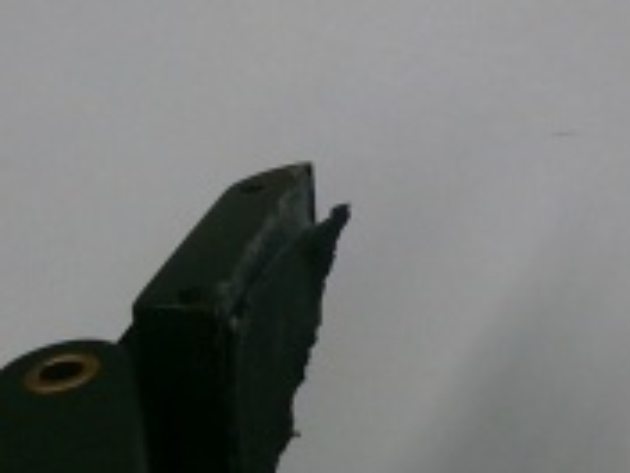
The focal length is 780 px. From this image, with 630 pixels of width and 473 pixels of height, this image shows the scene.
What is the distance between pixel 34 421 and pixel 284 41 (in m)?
0.191

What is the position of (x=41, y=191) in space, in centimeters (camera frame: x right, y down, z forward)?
(-7.0, -1.2, 22.1)

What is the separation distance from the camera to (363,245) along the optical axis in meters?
0.202

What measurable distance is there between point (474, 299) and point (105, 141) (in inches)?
4.39

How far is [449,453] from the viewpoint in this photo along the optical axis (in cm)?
17.2

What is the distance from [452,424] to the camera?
175 millimetres

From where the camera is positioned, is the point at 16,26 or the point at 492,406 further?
the point at 16,26

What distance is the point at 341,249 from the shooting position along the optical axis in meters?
0.202

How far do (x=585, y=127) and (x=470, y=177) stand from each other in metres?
0.039

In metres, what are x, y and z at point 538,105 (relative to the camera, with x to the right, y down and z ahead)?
(0.066, -0.038, 0.221)

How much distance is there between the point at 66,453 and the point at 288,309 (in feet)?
0.095

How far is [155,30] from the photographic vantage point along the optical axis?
251mm

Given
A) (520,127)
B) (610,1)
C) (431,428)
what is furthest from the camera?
(610,1)

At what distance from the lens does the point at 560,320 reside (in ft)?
0.607

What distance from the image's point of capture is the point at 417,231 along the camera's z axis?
0.203 metres

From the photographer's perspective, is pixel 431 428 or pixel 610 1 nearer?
pixel 431 428

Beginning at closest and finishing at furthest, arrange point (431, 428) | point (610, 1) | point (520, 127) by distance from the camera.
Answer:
point (431, 428) → point (520, 127) → point (610, 1)

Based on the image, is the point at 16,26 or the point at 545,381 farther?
the point at 16,26

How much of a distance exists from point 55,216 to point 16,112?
4.1 centimetres

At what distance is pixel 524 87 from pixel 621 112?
1.18 inches

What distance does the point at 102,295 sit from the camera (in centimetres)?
20.3

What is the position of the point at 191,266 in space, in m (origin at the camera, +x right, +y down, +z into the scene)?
(-0.011, 0.003, 0.079)

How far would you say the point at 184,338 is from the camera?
0.073m
